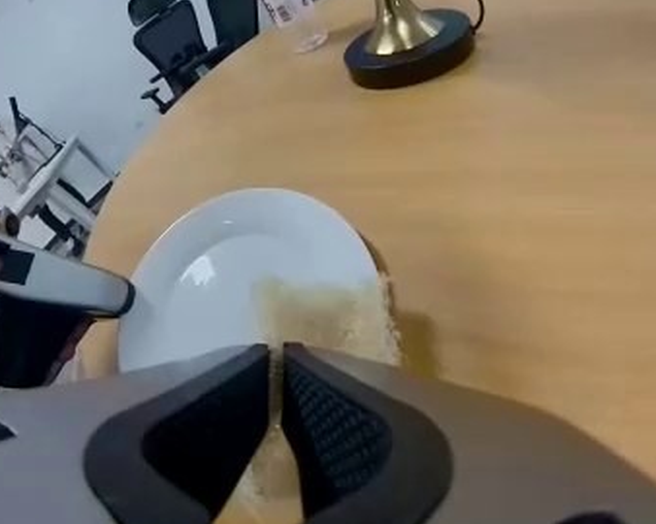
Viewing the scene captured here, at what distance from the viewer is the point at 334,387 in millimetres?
84

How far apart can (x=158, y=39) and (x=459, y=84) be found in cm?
205.2

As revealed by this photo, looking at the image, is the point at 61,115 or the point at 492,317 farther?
the point at 61,115

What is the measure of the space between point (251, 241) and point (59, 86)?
134.70 inches

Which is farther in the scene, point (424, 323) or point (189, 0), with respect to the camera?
point (189, 0)

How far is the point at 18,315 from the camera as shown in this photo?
0.12 meters

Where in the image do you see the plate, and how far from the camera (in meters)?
(226, 264), 0.171 meters

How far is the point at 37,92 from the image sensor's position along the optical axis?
1699 mm

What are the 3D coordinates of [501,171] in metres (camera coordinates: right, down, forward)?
(0.099, -0.047, 0.150)

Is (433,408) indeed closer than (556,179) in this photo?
Yes

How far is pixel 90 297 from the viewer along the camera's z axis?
137 millimetres

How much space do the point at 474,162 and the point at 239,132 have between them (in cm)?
26.1

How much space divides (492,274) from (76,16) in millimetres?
3515

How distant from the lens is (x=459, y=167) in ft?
0.54

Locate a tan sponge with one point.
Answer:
[332, 307]

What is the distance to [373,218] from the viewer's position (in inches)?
6.75

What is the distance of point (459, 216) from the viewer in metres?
0.15

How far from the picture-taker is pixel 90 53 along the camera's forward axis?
1771mm

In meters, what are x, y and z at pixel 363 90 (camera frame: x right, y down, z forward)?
(0.038, -0.160, 0.248)
